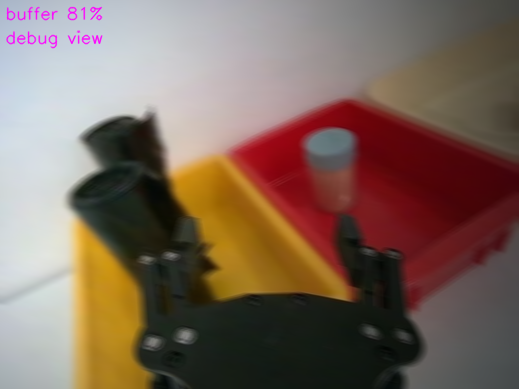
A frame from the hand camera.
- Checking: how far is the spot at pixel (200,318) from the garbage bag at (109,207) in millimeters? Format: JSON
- {"result_mm": 107}
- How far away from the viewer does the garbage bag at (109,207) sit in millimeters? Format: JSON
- {"result_mm": 184}
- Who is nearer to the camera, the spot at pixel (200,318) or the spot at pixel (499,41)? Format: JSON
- {"result": "spot at pixel (200,318)"}
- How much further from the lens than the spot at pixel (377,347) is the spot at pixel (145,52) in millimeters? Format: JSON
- {"result_mm": 216}
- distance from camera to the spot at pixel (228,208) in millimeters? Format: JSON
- {"result_mm": 411}
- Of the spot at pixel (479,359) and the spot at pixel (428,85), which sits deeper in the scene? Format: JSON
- {"result": "spot at pixel (428,85)"}
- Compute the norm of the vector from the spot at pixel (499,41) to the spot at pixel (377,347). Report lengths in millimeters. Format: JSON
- {"result_mm": 604}
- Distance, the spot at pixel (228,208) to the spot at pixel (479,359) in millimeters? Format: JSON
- {"result_mm": 288}
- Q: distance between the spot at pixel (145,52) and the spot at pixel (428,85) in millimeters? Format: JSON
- {"result_mm": 406}
